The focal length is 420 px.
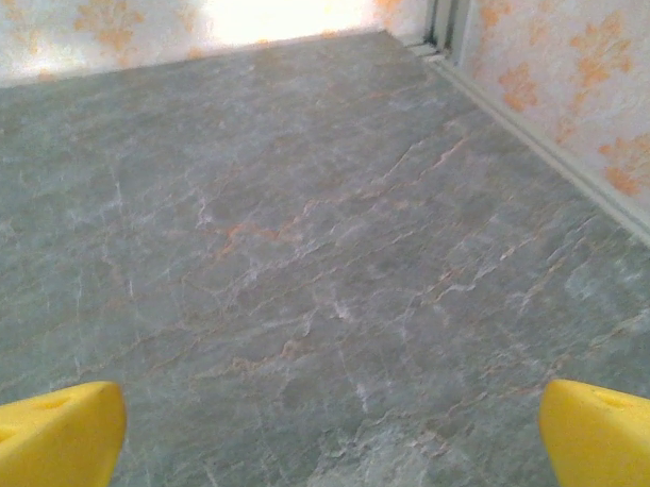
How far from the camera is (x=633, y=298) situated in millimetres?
194

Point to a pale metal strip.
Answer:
(536,133)

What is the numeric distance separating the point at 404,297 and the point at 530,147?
6.41 inches

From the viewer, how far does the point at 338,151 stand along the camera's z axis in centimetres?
28.8

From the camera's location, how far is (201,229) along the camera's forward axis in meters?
0.238

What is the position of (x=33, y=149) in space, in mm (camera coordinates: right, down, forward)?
(-213, -69, 304)

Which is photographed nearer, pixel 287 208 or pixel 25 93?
pixel 287 208

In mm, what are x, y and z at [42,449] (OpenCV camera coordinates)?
(-47, 34, 69)

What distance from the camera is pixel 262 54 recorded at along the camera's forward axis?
411 mm

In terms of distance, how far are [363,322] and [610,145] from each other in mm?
267

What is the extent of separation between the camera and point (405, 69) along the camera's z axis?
0.378 metres

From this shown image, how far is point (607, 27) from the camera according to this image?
0.298 meters

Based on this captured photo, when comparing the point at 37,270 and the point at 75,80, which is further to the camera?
the point at 75,80

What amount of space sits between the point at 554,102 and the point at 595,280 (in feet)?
0.741

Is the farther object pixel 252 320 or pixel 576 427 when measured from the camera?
pixel 252 320

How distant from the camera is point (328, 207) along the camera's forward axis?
247mm

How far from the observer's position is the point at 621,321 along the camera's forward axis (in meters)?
0.185

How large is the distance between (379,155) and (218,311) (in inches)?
6.02
